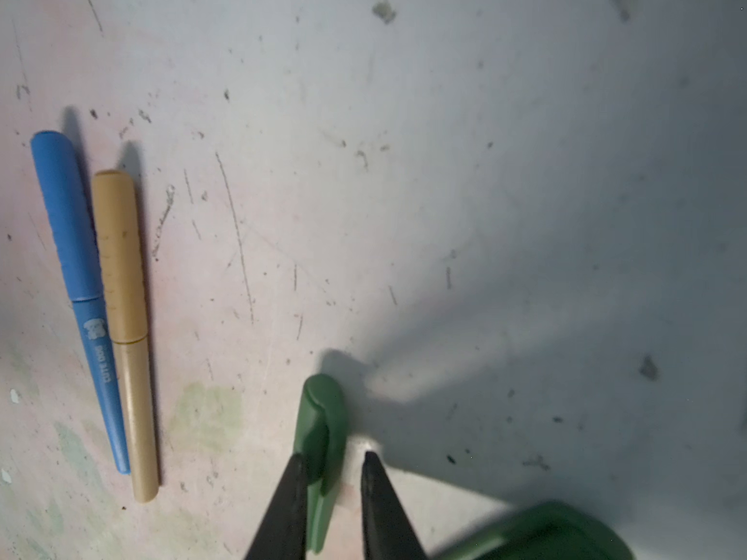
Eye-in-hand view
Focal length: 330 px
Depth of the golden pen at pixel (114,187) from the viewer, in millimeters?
109
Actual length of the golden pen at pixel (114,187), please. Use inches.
5.4
